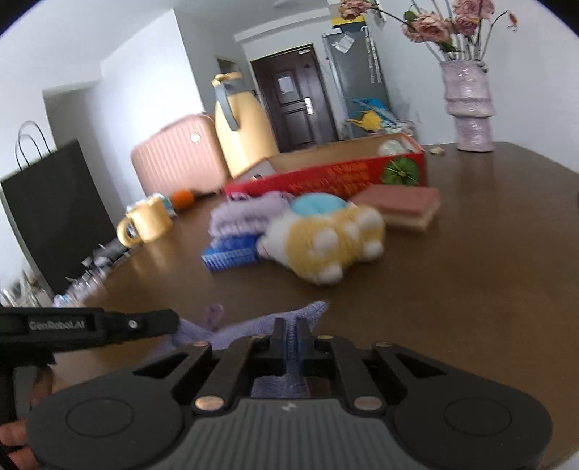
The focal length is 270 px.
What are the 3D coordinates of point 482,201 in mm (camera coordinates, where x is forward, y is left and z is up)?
(303, -271, 85)

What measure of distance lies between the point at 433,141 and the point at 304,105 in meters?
3.427

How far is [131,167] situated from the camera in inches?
116.57

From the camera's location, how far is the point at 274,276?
0.288 meters

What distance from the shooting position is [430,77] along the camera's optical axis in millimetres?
1121

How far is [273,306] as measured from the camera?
0.802 feet

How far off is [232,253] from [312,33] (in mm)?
4921

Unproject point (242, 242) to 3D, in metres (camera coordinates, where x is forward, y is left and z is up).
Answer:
(0.324, 0.059, 0.024)

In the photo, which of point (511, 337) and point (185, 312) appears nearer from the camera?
point (511, 337)

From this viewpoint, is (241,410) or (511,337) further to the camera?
(511,337)

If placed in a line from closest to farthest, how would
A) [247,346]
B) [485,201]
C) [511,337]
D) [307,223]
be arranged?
[247,346] → [511,337] → [307,223] → [485,201]

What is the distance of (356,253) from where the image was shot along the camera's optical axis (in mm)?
243

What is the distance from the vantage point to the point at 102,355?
0.243 meters

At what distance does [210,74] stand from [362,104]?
1860 millimetres

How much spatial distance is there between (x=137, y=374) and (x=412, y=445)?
74 millimetres

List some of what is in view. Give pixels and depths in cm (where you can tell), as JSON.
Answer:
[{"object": "purple towel", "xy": [253, 325]}, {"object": "pink sponge block", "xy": [398, 203], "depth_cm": 28.5}, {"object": "red cardboard box", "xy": [326, 177], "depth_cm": 38.0}, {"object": "rolled lilac towel", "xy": [246, 213], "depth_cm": 32.1}]

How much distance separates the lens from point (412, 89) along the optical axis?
59.95 inches

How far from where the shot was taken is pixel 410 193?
297mm
